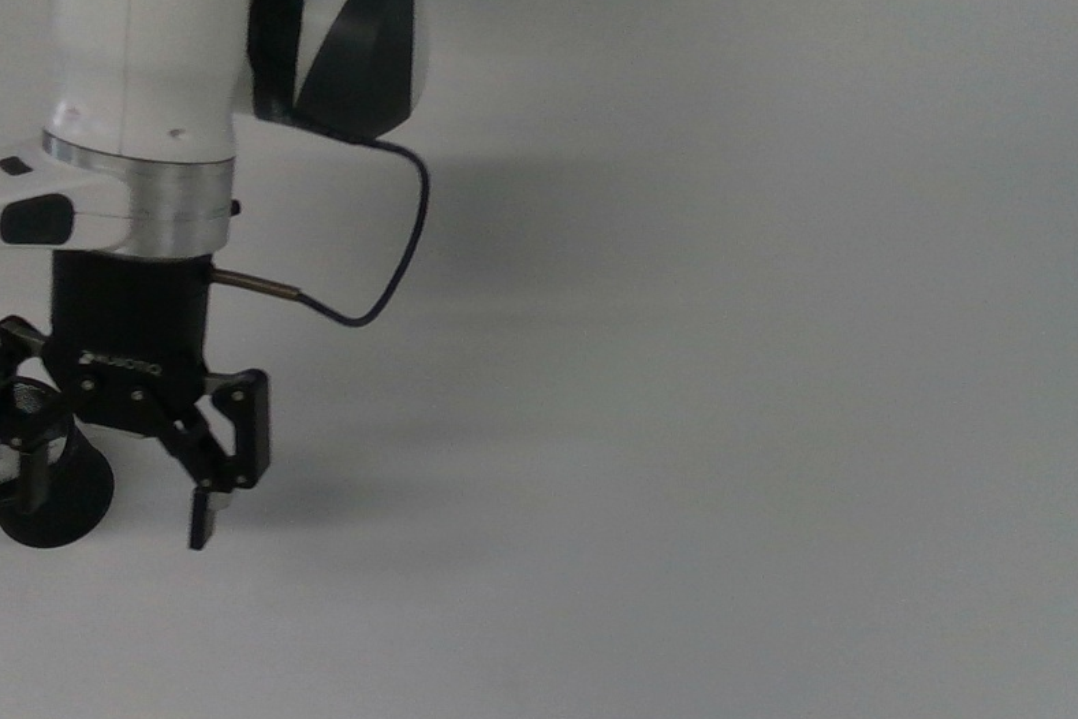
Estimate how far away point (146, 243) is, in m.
0.563
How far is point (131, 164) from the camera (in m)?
0.546
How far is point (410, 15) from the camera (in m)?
0.624
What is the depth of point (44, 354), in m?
0.619
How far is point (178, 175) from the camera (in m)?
0.556
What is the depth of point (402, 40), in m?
0.622
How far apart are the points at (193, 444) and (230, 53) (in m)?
0.201
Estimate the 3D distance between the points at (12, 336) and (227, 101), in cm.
17.1
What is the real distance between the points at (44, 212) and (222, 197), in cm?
8.2
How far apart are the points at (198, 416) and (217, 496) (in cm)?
4.4
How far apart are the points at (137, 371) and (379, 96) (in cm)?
18.8
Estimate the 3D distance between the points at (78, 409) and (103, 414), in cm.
1.3
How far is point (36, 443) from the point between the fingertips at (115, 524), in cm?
6.0
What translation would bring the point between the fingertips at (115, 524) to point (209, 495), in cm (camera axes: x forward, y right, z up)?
-1.9, 5.7, 1.7
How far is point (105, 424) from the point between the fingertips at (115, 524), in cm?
6.5
